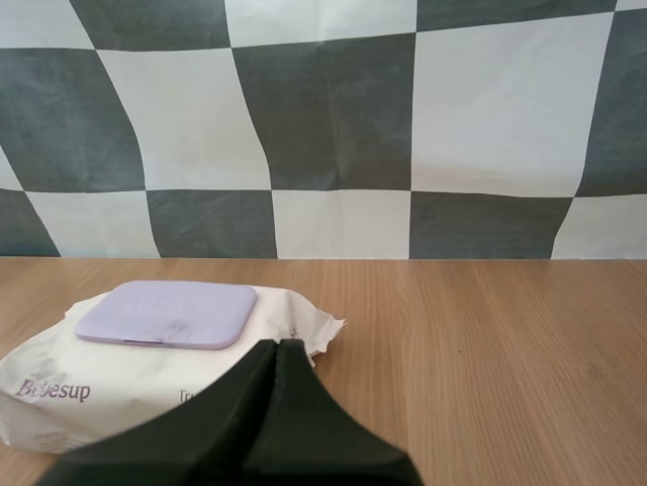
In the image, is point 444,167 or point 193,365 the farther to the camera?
point 444,167

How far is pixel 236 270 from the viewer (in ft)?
1.491

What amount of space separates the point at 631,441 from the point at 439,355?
128 mm

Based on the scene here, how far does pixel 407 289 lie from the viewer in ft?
1.325

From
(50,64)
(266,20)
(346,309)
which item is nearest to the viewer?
(266,20)

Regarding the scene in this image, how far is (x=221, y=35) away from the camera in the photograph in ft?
1.113

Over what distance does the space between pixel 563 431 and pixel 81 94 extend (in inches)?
20.90

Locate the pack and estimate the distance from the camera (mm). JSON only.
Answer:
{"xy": [153, 369], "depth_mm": 228}

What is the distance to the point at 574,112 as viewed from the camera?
1.128ft

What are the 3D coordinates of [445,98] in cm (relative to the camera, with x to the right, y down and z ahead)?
(10.7, -13.2, 34.8)

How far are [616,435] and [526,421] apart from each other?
5.2 cm

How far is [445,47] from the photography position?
0.324 m

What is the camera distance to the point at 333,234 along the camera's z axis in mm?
455

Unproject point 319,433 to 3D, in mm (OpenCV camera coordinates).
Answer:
(-1, 30, 62)

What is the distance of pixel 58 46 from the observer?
395 millimetres

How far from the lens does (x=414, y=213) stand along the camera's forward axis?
0.430m

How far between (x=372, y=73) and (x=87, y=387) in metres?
0.316

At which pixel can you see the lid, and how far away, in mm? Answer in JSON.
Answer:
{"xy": [167, 314], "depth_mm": 256}

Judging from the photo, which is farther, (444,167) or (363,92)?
(444,167)
